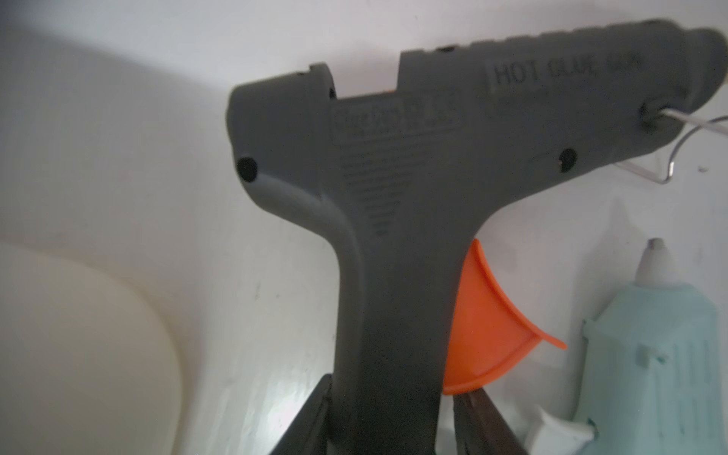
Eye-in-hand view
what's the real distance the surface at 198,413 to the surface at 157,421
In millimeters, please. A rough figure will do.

15 mm

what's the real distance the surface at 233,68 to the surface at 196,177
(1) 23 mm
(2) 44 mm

2

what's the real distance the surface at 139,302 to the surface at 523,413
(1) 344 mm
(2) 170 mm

2

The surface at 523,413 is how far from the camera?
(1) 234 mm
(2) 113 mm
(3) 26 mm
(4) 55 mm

2

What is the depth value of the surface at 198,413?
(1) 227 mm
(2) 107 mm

2

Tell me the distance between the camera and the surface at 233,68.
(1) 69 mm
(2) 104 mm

2

